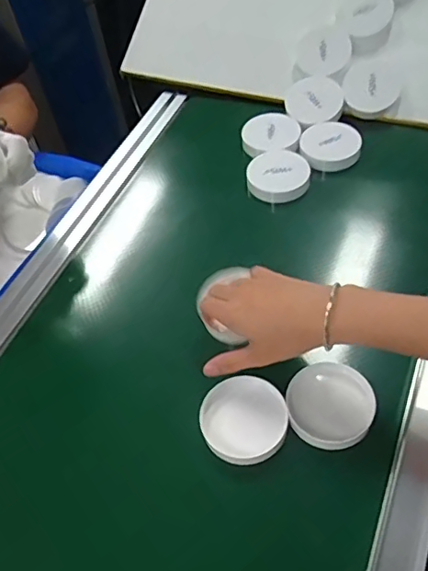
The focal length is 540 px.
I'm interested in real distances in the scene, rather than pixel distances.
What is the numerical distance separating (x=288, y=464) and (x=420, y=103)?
0.539 metres

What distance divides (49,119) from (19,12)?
0.217m

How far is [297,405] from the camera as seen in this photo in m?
0.490

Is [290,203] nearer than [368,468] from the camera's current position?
No

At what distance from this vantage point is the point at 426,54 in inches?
28.88

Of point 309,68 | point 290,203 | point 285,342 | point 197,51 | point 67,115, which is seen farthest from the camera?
point 67,115

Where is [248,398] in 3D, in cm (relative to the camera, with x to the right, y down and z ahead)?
(3.2, 10.4, 49.2)

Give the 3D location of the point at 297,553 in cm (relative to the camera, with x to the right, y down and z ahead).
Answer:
(6.9, 22.3, 44.0)

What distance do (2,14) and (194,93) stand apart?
1.563 feet

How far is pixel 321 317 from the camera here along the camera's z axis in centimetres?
42.8

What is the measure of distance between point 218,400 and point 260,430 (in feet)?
0.158

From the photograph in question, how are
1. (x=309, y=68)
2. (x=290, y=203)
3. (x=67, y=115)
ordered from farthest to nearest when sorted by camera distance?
(x=67, y=115)
(x=309, y=68)
(x=290, y=203)

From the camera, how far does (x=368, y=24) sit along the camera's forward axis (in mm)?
751

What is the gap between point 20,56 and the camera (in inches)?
33.41

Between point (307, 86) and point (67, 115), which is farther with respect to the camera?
point (67, 115)

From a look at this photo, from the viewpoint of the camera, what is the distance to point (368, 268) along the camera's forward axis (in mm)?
771

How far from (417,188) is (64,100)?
87.3 cm

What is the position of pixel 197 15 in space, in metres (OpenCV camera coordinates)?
(-0.030, -0.507, 1.026)

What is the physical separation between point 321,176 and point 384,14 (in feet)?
0.834

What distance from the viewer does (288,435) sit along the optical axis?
1.566 ft

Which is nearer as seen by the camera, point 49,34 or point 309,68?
point 309,68

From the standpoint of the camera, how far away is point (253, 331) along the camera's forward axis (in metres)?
0.465

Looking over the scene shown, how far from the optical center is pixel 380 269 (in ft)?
2.501
